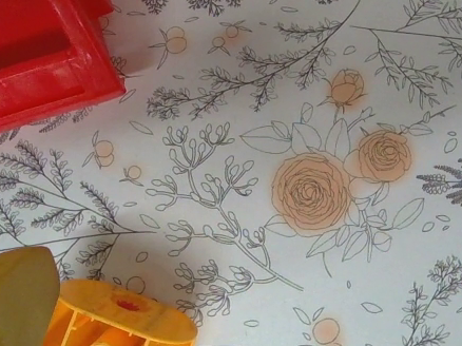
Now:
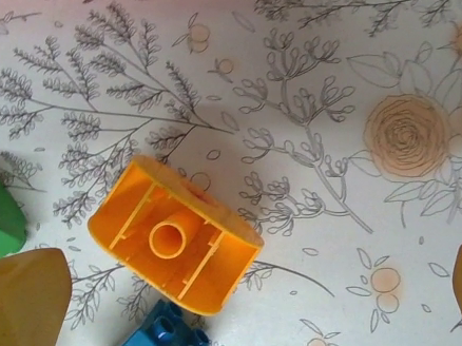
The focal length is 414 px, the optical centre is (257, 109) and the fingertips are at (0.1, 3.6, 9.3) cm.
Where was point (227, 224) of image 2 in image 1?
[152, 330]
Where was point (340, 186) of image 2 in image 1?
[262, 254]
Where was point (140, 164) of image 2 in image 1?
[63, 295]
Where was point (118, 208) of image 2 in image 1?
[54, 340]
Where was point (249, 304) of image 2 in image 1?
out of view
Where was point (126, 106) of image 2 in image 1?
[52, 233]
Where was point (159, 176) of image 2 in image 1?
[82, 301]
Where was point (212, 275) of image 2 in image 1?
out of view
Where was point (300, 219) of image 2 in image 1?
[234, 296]
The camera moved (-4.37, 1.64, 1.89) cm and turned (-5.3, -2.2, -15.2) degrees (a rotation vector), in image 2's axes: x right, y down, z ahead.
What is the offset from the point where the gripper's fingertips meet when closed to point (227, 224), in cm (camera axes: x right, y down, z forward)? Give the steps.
Match in image 1: (152, 330)
Lens distortion: small
Without the rotation = (152, 330) rotated by (5.3, 2.2, 15.2) degrees = (126, 250)
Disparity in x = 126 - 227 = -101 px
Pixels from centre = 126 - 257 = -131 px
Depth = (focal length · move right - pixels from centre · move ahead) / disparity = (414 · (-4.37) - (-131) · 1.89) / (-101) = (-1809.18 - (-247.59)) / (-101) = -1561.59 / (-101) = 15.5 cm
Right of the camera = (x - centre x) · depth / focal length = (227 - 257) · 15.5 / 414 = -1.1 cm
Down from the camera = (y - centre y) · depth / focal length = (224 - 109) · 15.5 / 414 = 4.3 cm
Offset = (right, down, depth) - fingertips = (-1.1, 4.3, 15.5) - (0.1, 3.6, 9.3) = (-1.2, 0.7, 6.2) cm
Would the fingertips close on that exact spot? no
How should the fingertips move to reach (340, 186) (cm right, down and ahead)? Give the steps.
Match in image 1: (262, 254)
Lens distortion: small
Without the rotation = (262, 254) rotated by (5.3, 2.2, 15.2) degrees = (245, 211)
Disparity in x = 245 - 340 = -95 px
Pixels from centre = 245 - 257 = -12 px
Depth = (focal length · move right - pixels from centre · move ahead) / disparity = (414 · (-4.37) - (-12) · 1.89) / (-95) = (-1809.18 - (-22.68)) / (-95) = -1786.5 / (-95) = 18.8 cm
Right of the camera = (x - centre x) · depth / focal length = (340 - 257) · 18.8 / 414 = 3.8 cm
Down from the camera = (y - centre y) · depth / focal length = (186 - 109) · 18.8 / 414 = 3.5 cm
Offset = (right, down, depth) - fingertips = (3.8, 3.5, 18.8) - (0.1, 3.6, 9.3) = (3.7, -0.1, 9.5) cm
Would the fingertips close on that exact spot? no
